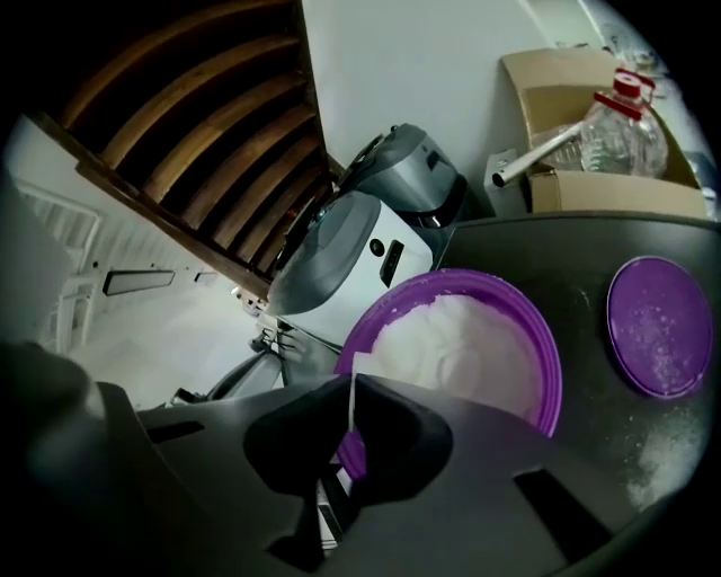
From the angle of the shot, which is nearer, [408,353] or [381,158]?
[408,353]

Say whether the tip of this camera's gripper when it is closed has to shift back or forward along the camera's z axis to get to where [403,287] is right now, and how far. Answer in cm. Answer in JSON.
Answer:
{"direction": "forward", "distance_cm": 4.7}

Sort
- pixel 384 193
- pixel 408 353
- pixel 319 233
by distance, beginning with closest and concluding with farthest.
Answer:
pixel 408 353, pixel 319 233, pixel 384 193

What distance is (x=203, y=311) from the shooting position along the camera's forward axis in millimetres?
3040

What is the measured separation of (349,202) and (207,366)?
4.18 m

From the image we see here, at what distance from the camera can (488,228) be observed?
0.945 feet

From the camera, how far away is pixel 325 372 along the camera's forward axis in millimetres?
1939

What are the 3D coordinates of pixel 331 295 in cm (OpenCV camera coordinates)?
(-6.0, 0.8, 40.7)

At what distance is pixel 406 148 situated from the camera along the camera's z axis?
618mm

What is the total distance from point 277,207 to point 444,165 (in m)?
1.26

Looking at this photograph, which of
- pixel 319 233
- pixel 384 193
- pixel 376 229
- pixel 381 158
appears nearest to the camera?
pixel 319 233

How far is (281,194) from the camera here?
1257mm

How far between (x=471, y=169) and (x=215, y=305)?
4.87 m

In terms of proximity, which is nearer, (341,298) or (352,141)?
(341,298)

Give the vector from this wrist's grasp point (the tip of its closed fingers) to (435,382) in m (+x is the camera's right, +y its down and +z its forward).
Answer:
(0.078, 0.028, 0.028)

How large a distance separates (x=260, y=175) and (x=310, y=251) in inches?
43.23

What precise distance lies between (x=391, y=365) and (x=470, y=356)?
7.5 cm

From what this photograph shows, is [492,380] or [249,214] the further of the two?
[249,214]

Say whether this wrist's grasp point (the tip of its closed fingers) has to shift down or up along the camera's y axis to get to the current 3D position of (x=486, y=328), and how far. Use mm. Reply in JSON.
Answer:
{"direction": "up", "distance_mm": 25}

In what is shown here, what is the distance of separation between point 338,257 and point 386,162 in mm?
573

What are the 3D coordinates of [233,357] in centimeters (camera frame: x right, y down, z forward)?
(-256.0, 135.8, 296.2)

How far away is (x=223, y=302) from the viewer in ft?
11.45

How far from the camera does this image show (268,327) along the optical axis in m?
3.76

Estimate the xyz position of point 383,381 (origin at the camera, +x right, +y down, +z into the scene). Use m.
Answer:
(0.016, 0.052, 0.092)

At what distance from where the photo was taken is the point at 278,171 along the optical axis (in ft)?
3.40

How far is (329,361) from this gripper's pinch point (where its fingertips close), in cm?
207.6

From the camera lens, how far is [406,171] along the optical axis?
0.66 m
